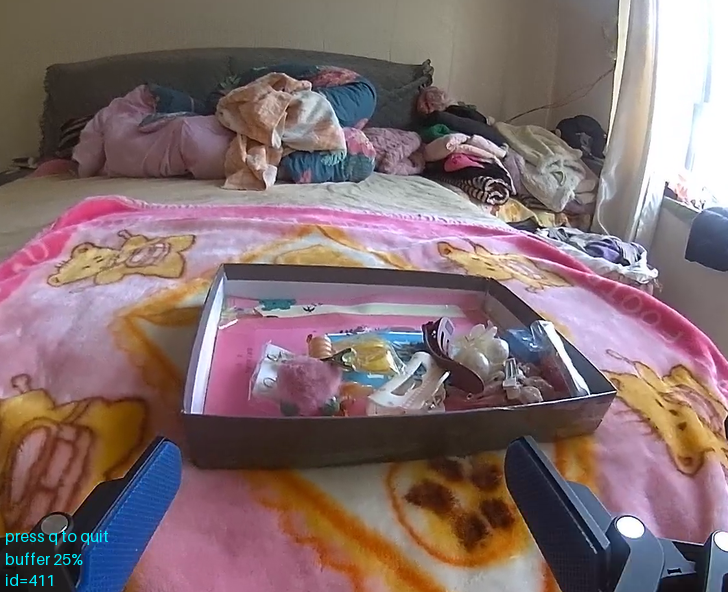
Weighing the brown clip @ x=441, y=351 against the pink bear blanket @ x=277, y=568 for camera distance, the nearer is the pink bear blanket.
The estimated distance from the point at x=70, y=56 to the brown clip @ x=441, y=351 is 105 inches.
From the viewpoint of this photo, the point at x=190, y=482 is 7 inches away.
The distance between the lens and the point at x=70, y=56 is 62 inches.
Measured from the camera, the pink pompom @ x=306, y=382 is 9 inches away.
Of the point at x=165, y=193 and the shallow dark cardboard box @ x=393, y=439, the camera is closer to the shallow dark cardboard box @ x=393, y=439.
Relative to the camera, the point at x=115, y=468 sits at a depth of 7 inches.
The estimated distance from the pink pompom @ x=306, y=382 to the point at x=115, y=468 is 5 inches.
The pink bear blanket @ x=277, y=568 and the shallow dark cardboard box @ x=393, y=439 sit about 4 inches from each other.
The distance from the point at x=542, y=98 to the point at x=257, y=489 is 114 inches.
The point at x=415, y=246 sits 25 inches from the camera.
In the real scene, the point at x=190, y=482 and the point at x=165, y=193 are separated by 38 inches, point to point.
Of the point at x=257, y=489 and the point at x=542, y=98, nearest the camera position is the point at x=257, y=489.
